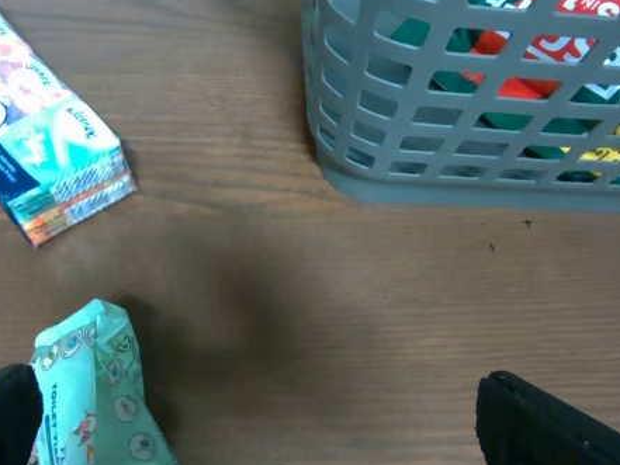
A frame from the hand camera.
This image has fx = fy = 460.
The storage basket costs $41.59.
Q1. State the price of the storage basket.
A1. $41.59

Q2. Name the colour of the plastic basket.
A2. Grey

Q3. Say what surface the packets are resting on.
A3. A brown wooden tabletop

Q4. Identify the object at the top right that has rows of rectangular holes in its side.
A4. It is a plastic basket.

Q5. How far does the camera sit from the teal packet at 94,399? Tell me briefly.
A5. The camera is 18.3 centimetres from the teal packet at 94,399.

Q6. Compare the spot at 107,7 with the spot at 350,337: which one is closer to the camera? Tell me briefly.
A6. Looks like the spot at 350,337.

